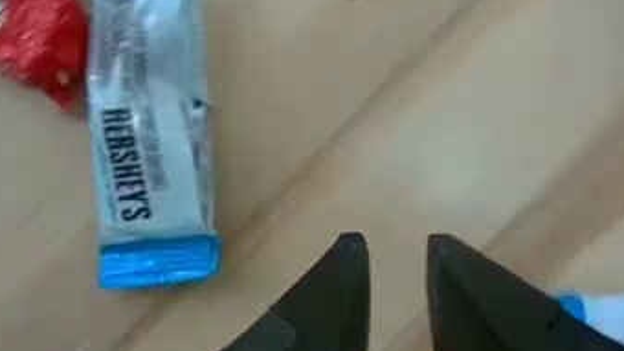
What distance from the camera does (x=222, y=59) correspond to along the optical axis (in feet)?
0.57

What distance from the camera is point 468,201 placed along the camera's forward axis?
0.587 feet

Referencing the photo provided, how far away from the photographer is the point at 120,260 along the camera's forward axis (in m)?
0.16

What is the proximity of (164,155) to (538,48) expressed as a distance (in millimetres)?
116

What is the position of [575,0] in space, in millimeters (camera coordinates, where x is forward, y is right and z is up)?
(180, 82, 55)

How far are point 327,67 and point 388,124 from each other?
0.03 meters

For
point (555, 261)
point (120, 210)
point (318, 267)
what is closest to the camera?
point (318, 267)

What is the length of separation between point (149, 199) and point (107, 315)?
0.04 meters

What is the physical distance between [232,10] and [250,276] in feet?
0.26

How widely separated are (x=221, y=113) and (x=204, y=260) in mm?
43

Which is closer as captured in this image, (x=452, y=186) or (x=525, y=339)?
(x=525, y=339)

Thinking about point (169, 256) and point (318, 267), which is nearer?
point (318, 267)

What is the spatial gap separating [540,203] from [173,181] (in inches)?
4.29

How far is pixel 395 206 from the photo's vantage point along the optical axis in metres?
0.18

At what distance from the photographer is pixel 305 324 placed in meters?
0.07

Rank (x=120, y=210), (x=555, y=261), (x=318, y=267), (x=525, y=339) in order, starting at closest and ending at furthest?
1. (x=525, y=339)
2. (x=318, y=267)
3. (x=120, y=210)
4. (x=555, y=261)

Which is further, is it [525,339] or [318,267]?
[318,267]

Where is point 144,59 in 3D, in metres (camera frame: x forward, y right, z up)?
(0.159, -0.044, 0.031)

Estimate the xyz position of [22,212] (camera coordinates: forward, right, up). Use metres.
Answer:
(0.172, -0.081, -0.010)

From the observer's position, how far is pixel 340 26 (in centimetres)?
17.6

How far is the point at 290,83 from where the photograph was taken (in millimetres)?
175

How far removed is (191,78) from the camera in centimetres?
16.0

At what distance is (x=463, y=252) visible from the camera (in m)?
0.10
